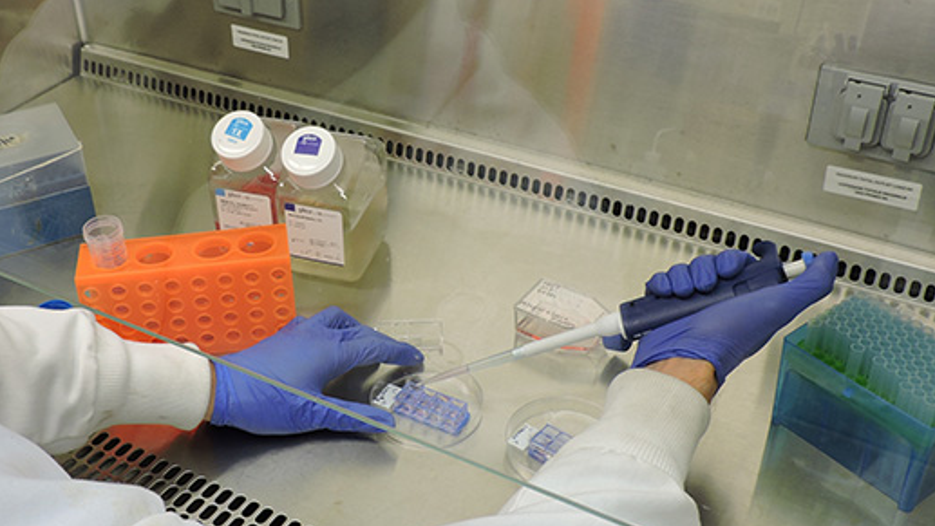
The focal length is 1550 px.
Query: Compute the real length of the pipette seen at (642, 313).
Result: ~25.4 cm
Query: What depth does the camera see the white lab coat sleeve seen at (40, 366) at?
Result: ~108.0 cm
